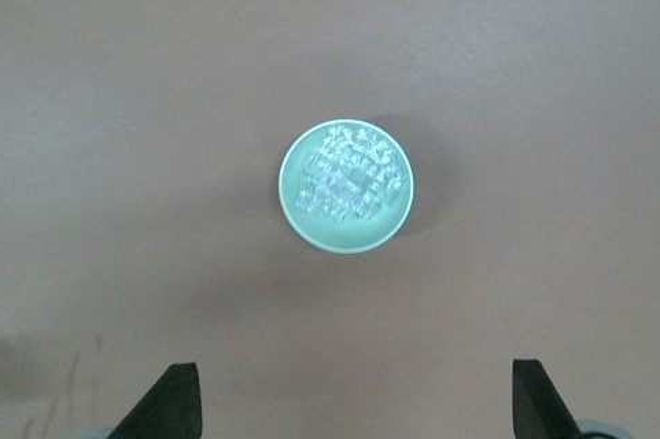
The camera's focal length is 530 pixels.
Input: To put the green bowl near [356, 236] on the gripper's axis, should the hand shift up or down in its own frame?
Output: You'd move down.
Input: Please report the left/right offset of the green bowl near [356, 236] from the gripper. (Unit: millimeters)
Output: It's 23 mm to the left.
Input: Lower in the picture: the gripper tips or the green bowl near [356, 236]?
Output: In the picture, the gripper tips appear lower than the green bowl near [356, 236].
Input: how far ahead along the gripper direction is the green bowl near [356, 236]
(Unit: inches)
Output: I'd say 15.4 in.
